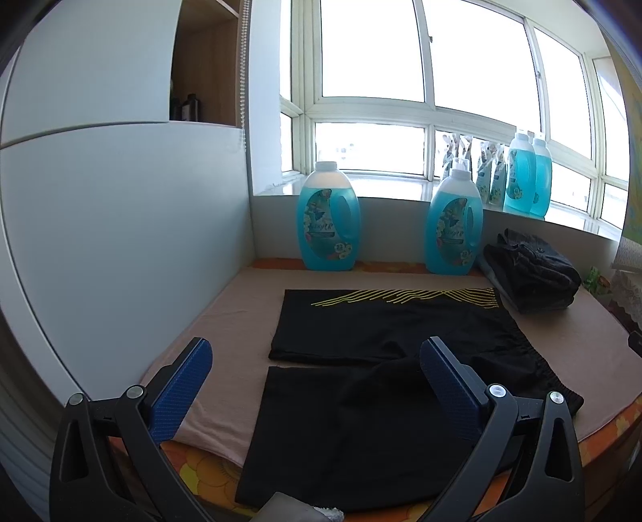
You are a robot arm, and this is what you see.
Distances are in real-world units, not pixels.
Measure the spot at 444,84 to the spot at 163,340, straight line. 169.7 cm
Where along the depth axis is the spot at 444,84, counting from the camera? 102.1 cm
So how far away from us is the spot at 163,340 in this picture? 34.9 cm
